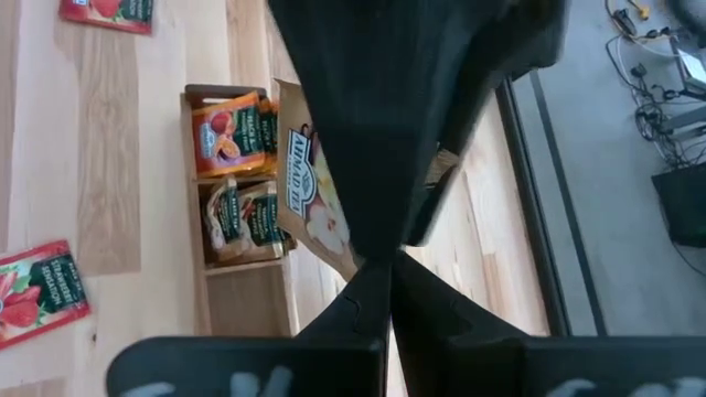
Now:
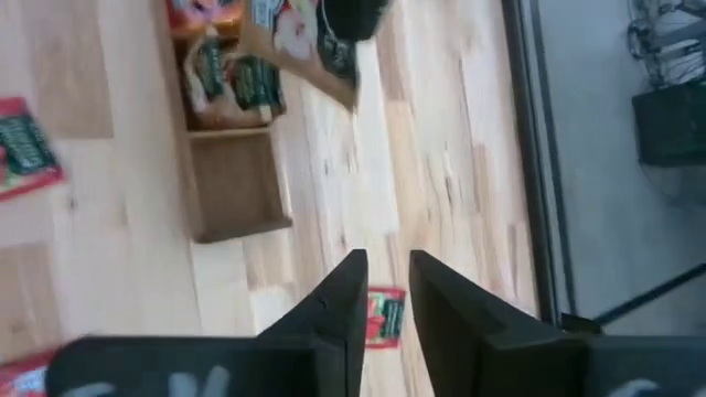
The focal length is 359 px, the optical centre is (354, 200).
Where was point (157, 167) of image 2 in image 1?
[175, 296]
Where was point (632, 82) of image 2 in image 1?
[648, 162]
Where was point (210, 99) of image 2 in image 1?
[227, 240]
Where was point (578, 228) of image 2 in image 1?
[615, 315]
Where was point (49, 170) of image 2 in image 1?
[77, 305]
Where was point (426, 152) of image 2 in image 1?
[436, 266]
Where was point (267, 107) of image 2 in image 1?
[279, 244]
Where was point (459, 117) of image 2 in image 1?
[467, 229]
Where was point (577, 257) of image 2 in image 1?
hidden
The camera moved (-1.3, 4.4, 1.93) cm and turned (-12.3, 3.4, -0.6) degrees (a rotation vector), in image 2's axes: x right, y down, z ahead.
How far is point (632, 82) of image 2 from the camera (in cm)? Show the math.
Match in image 1: (648, 162)
Lens distortion: small
With the camera's turn undone = (648, 162) rotated by (12.3, -3.4, 0.6) degrees = (627, 88)
Shift in y = 88 − 82 = 6 px, too small to triangulate
Depth by eye ≈ 241.4 cm
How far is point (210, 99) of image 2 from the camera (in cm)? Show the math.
Match in image 1: (227, 240)
Lens distortion: small
With the camera's turn undone = (227, 240) rotated by (12.3, -3.4, 0.6) degrees = (202, 161)
Shift in y = 161 − 99 = 62 px
Pixels from centre = 161 − 200 = -39 px
Depth = (focal length × move down − pixels from centre × move ahead) ÷ shift = (359 × 4.4 − (-39) × 1.93) ÷ 62 = (1579.6 − (-75.27)) ÷ 62 = 1654.87 ÷ 62 = 26.7 cm
